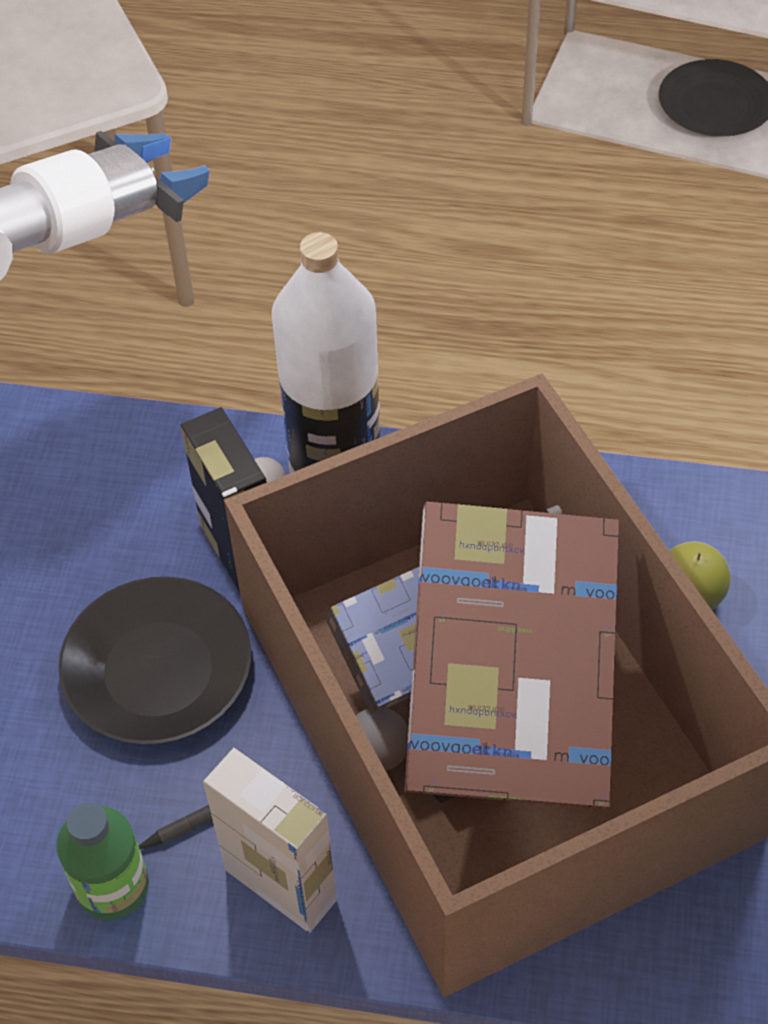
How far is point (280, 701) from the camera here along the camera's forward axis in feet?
4.729

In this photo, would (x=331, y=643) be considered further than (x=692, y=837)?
Yes

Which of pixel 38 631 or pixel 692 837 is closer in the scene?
pixel 692 837

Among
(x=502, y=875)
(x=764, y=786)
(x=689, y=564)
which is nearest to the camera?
(x=502, y=875)

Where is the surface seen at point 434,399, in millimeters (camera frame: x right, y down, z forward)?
(84, -187, 2729)

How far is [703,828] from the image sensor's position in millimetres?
1262

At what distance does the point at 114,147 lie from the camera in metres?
1.275

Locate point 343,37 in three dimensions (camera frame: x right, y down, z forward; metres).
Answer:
(-0.080, -0.941, 3.266)

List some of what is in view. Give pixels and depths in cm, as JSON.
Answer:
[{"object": "bottle", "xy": [326, 357], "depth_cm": 137.3}, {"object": "book", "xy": [513, 656], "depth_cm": 128.4}]

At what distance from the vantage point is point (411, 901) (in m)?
1.257

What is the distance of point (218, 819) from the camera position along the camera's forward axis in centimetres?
126.0

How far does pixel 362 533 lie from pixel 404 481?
0.221 ft

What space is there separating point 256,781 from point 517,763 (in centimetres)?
20.2

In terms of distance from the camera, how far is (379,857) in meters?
1.318

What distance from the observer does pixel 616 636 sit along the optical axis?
1468 mm

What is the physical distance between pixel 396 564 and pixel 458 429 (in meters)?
0.165

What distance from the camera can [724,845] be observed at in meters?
1.319

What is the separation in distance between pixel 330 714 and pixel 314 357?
303 millimetres
